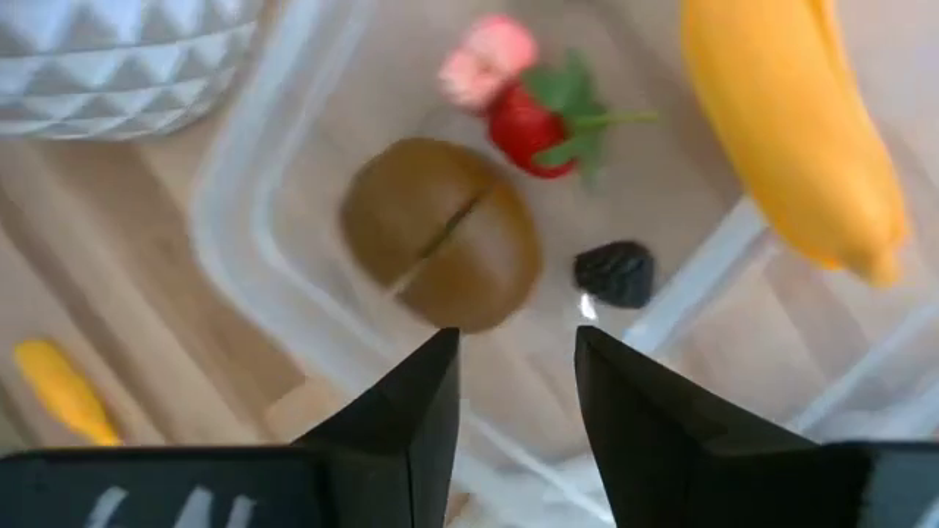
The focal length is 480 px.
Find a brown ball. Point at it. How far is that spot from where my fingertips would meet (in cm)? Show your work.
Where the fingertips would meet: at (524, 346), depth ~ 10.9 cm
Brown ball: at (437, 226), depth ~ 13.4 cm
Ahead = object depth - fingertip depth = 13.4 - 10.9 = 2.5 cm
Right of the fingertips ~ -2.2 cm
Down from the fingertips ~ -2.9 cm
Distance = sqrt(ahead**2 + right**2 + down**2) = sqrt(2.5**2 + (-2.2)**2 + (-2.9)**2) = 4.4 cm
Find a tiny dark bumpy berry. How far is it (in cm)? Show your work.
Pixel: (614, 269)
Edge pixels: (573, 269), (654, 277)
Span in the image = sqrt((654 - 573)**2 + (277 - 269)**2) = 81 px
Real span ~ 2.7 cm
Distance = focal length * real span / span in the image = 480 * 2.7 / 81 = 16.0 cm
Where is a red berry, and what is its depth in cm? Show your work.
Pixel: (525, 126)
Edge pixels: (509, 159), (554, 114)
Span in the image = sqrt((554 - 509)**2 + (159 - 114)**2) = 64 px
Real span ~ 1.9 cm
Distance = focal length * real span / span in the image = 480 * 1.9 / 64 = 14.2 cm
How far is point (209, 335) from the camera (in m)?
0.212
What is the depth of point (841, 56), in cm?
12.0
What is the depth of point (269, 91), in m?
0.184
